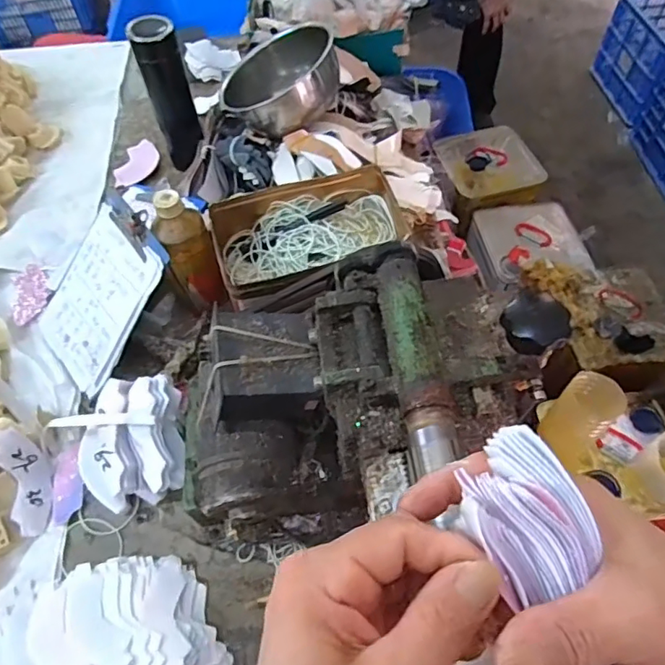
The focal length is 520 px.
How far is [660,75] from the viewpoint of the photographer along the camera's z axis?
173.2cm

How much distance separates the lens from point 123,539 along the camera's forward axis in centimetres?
57.5

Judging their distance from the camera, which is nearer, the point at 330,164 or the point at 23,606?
the point at 23,606

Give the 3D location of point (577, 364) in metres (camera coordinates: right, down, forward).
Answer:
(0.502, 0.066, 1.070)

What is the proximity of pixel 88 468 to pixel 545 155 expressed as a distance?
193.5 cm

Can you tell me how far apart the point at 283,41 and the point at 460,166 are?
0.708m

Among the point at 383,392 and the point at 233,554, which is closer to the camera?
the point at 383,392

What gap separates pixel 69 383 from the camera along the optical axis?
668 millimetres

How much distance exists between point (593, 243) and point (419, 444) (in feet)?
5.066

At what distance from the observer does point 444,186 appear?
1354 mm

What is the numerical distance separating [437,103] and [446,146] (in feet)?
1.552

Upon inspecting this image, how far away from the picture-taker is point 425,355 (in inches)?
15.01

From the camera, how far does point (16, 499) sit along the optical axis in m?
0.578

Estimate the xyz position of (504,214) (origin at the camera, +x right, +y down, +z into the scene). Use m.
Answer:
(0.428, -0.294, 1.296)

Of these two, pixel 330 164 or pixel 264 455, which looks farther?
pixel 330 164

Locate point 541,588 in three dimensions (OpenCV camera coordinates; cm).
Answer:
(7.8, 9.6, 19.6)

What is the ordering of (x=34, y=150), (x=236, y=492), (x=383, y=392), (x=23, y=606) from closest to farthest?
(x=383, y=392), (x=236, y=492), (x=23, y=606), (x=34, y=150)

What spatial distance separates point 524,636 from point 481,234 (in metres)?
1.204

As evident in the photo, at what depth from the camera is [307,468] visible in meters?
0.535

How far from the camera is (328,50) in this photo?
2.389 feet

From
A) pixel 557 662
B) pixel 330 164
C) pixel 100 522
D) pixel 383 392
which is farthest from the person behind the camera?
pixel 330 164

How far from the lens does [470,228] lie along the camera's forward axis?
131.2 centimetres

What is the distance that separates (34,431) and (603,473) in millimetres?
872
